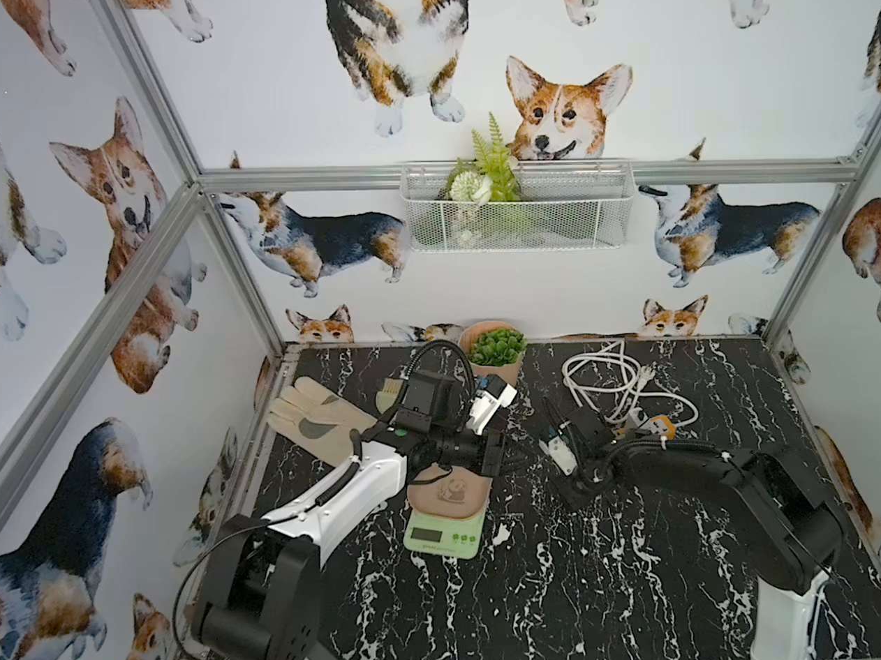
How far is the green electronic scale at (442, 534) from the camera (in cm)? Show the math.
Opposite edges: (403, 532), (482, 536)
True span ≈ 13.9 cm
Span in the image = √((482 - 403)² + (536 - 532)²) = 79 px
Focal length ≈ 520 px
Depth = focal length × true span / span in the image = 520 × 13.9 / 79 = 91.5 cm
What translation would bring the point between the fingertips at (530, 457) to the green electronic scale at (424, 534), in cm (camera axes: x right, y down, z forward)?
-18.0, 14.8, 9.9
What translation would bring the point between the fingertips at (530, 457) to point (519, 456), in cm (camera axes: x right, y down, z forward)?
-1.6, 0.0, 1.1
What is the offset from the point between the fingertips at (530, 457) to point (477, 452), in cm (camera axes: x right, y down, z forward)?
-7.9, -1.5, -6.3
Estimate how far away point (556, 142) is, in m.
0.926
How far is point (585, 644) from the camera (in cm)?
82.0
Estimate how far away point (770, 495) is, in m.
0.576
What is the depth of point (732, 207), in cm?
102.7
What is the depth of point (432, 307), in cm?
121.8
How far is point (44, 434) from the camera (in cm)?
59.0
